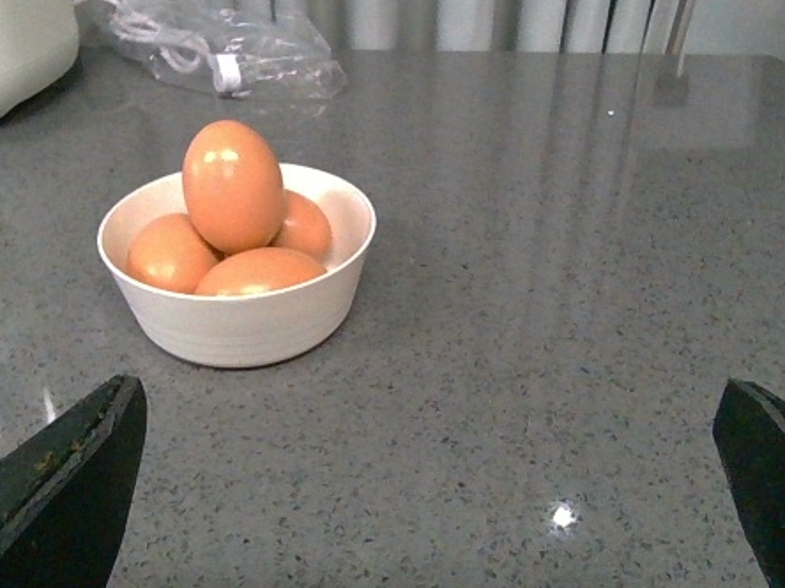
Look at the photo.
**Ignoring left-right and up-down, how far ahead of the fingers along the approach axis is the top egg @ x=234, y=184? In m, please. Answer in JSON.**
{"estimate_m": 0.186}

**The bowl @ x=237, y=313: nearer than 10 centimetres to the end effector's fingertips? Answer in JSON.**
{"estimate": false}

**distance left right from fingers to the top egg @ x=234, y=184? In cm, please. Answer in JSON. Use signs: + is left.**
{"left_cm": 6.1}

